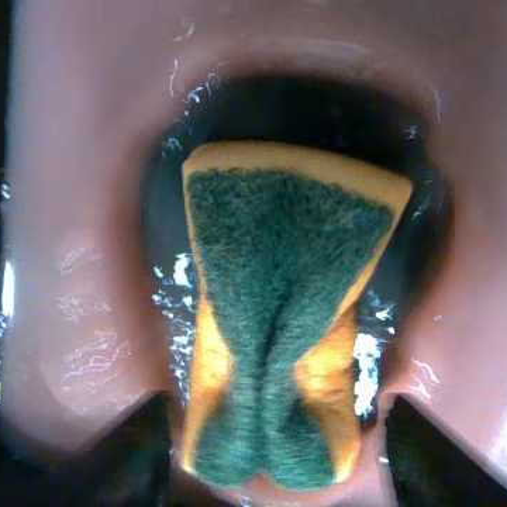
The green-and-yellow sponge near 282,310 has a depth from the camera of 10.1 centimetres.
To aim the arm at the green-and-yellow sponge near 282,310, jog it 0.2 centimetres right and 1.7 centimetres up.
